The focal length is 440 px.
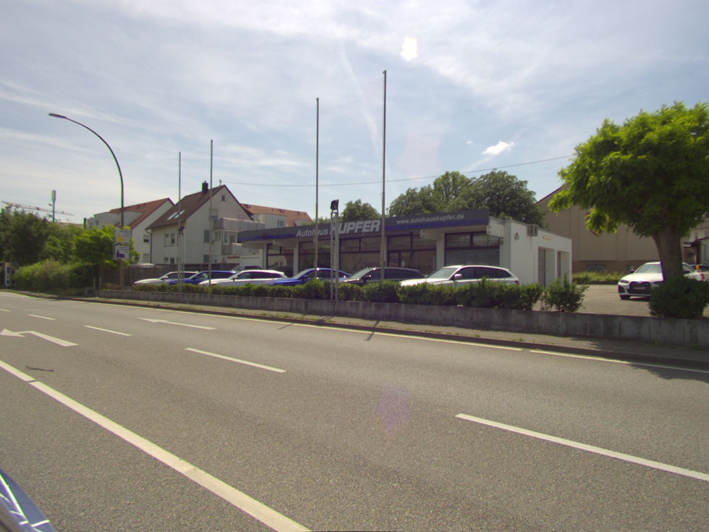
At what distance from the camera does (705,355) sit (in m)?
6.53

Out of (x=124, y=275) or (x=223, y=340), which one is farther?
(x=124, y=275)

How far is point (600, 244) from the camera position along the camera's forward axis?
162ft

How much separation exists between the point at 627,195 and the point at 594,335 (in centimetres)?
265

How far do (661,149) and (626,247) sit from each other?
153ft

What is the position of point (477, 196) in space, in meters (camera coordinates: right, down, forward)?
(12.96, -7.09, 46.41)

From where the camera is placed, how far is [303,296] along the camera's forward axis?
1484cm

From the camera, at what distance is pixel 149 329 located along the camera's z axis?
1187cm

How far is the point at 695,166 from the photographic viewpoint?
295 inches

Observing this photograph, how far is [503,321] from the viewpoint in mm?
9762

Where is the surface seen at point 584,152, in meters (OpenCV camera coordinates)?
(4.65, -2.23, 8.92)

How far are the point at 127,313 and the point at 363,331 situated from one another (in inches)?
440

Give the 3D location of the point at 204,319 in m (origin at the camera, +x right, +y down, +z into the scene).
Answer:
(-4.82, 1.68, 14.18)

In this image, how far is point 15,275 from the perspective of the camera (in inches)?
1927

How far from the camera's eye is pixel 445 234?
990 inches

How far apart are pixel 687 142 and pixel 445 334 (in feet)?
17.4

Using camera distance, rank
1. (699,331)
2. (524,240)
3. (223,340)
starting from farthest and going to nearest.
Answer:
(524,240) → (223,340) → (699,331)

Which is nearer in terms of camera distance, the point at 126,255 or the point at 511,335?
the point at 511,335

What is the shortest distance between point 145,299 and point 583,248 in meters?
46.3

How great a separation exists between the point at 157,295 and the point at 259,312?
8.86 m

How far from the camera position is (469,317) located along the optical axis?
10361 mm

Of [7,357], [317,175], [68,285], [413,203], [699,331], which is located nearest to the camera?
[699,331]

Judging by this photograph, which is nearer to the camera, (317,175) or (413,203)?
(317,175)
